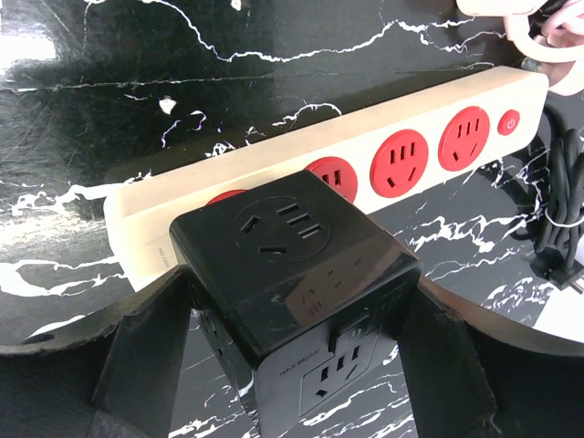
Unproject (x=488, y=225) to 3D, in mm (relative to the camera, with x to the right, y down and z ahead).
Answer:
(169, 3, 311)

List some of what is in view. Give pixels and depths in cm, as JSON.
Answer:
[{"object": "beige power strip", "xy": [401, 151], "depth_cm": 18.0}, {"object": "black cube plug", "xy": [292, 246], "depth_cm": 10.8}]

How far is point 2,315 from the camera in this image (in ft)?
0.516

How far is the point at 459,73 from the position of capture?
210 mm

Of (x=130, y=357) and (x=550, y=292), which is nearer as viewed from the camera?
(x=130, y=357)

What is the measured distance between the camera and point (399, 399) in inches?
15.93

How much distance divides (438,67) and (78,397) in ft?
0.718

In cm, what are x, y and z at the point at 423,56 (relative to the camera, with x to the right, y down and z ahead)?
(7.0, -9.1, 19.4)

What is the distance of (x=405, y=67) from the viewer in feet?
0.628

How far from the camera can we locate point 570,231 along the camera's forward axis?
34.2 cm

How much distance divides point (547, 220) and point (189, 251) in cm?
34.5

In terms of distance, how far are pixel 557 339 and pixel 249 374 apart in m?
0.069

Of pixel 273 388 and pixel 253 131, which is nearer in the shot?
pixel 273 388

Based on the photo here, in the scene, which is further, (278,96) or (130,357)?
(278,96)

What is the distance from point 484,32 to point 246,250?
0.648 feet

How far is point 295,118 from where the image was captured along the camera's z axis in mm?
176

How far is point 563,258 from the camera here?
40.3cm

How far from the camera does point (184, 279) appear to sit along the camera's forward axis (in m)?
0.129
